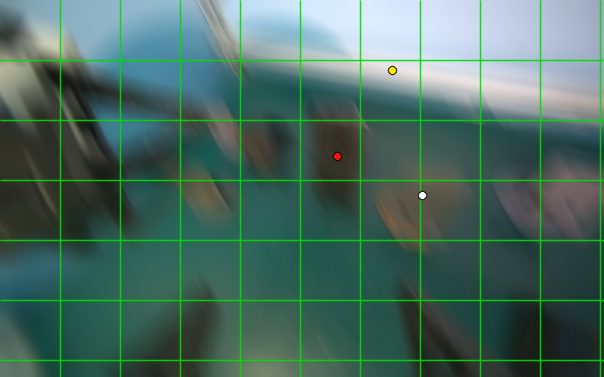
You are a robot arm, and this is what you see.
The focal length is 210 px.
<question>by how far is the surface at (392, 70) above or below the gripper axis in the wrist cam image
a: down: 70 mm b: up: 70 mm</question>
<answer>b</answer>
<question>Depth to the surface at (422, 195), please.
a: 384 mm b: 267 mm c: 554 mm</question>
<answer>b</answer>
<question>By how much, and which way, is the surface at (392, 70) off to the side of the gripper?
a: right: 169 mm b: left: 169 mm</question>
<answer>a</answer>
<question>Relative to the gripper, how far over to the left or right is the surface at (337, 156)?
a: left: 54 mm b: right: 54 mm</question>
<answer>b</answer>
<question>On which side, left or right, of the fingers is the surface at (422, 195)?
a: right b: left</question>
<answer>a</answer>
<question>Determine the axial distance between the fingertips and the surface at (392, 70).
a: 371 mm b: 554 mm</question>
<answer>a</answer>
